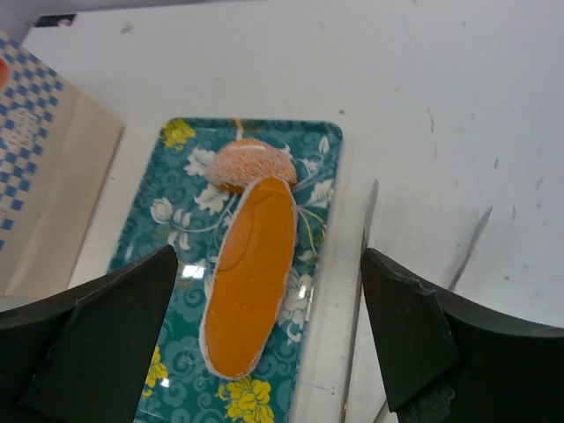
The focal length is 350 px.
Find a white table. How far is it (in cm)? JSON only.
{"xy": [459, 79], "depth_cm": 42.0}
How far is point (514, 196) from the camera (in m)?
0.355
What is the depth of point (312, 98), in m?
0.469
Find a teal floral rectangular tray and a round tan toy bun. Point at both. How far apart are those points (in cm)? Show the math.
Teal floral rectangular tray: at (322, 145), depth ≈ 43.4 cm
Round tan toy bun: at (254, 163), depth ≈ 38.9 cm
Difference across the image ≈ 8.7 cm
Depth difference = 43.4 - 38.9 = 4.5 cm
Distance = sqrt(difference across the image^2 + depth difference^2) = sqrt(8.7^2 + 4.5^2) = 9.8 cm
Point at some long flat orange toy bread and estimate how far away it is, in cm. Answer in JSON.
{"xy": [251, 274], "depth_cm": 34.2}
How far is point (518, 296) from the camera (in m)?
0.321
